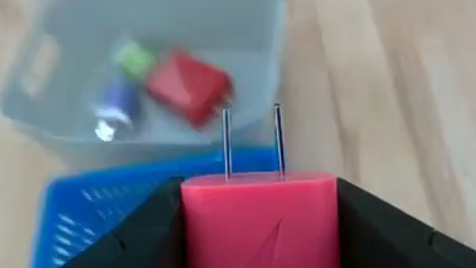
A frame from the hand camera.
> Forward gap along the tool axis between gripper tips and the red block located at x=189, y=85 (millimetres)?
~223 mm.
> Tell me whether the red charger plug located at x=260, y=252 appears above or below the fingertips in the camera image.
Below.
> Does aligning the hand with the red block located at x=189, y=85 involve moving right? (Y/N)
N.
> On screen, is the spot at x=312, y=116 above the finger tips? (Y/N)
Y.
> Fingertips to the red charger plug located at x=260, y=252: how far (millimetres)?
~27 mm.
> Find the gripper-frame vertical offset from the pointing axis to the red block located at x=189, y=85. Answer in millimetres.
Down 34 mm.
